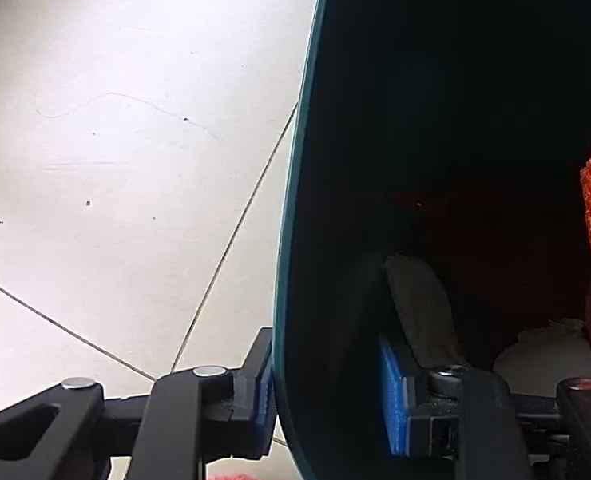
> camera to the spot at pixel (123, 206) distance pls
I'd estimate 20.9 inches.
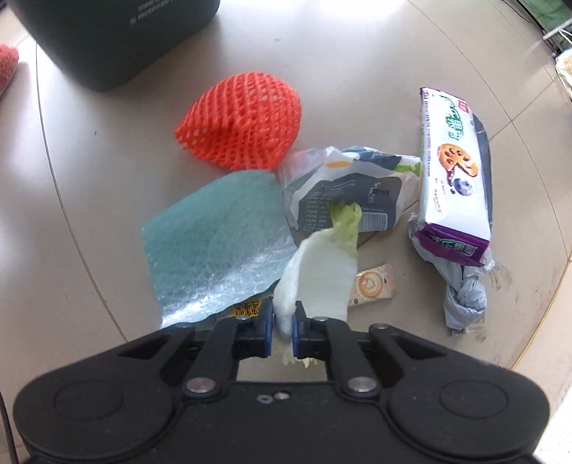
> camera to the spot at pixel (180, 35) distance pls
I'd estimate 8.8 inches.
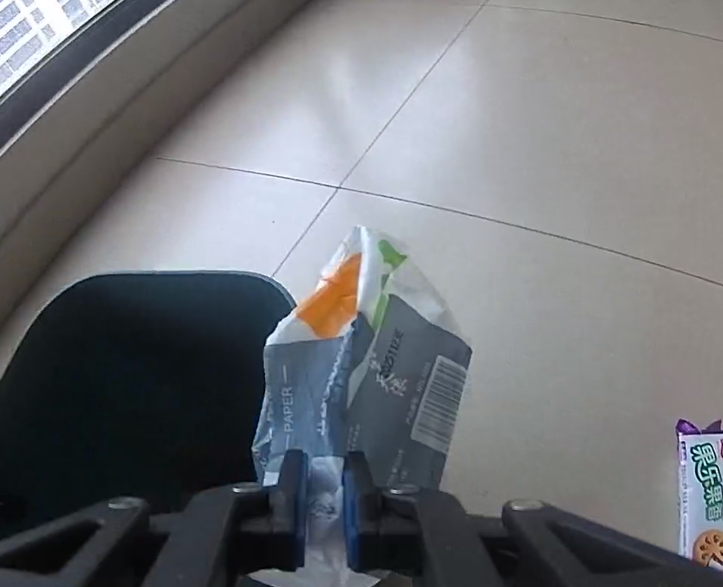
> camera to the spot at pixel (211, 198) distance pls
I'd estimate 34.2 inches.
